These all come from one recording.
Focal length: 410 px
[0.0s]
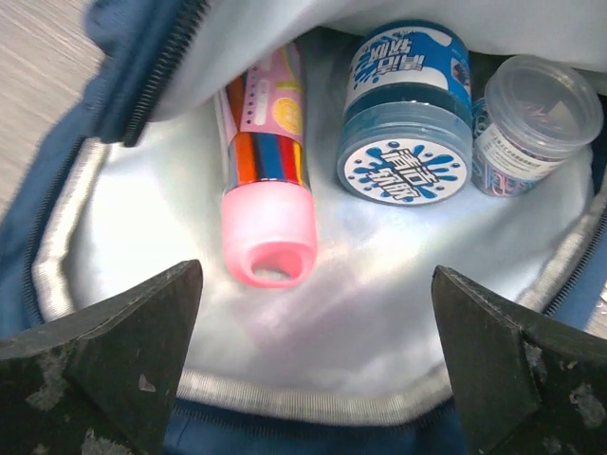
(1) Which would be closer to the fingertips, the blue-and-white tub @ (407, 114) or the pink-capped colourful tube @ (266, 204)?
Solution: the pink-capped colourful tube
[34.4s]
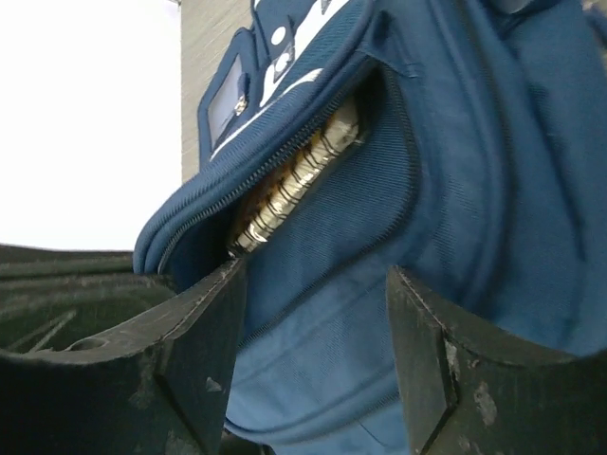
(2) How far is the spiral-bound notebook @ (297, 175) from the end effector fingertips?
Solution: about 0.043 metres
